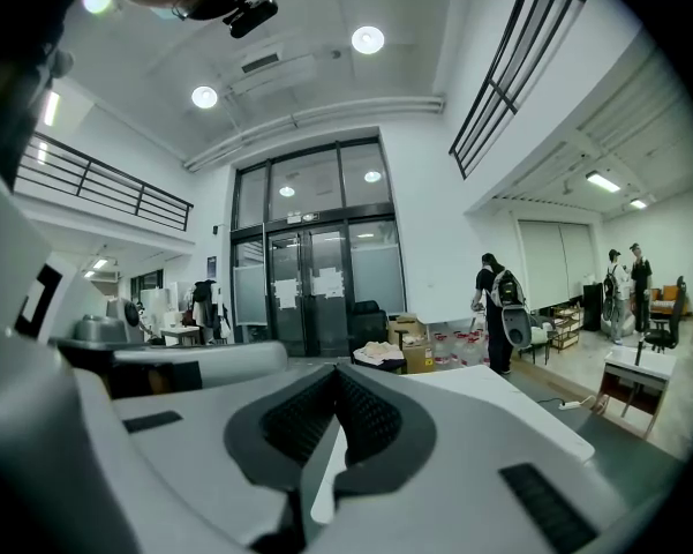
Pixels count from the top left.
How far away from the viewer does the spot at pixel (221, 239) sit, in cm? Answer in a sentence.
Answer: The spot at pixel (221, 239) appears at a camera distance of 308.7 cm.
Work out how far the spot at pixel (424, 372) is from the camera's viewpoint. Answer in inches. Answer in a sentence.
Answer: The spot at pixel (424, 372) appears at a camera distance of 71.3 in.
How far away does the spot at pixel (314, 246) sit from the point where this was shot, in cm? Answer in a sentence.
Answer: From the viewpoint of this photo, the spot at pixel (314, 246) is 316.0 cm away.
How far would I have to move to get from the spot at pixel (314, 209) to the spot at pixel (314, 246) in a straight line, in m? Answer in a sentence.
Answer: The 3D distance between the spot at pixel (314, 209) and the spot at pixel (314, 246) comes to 0.748 m.
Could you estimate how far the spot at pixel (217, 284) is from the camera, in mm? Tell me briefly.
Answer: The spot at pixel (217, 284) sits 2814 mm from the camera.
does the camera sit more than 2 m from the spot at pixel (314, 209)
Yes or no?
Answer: yes
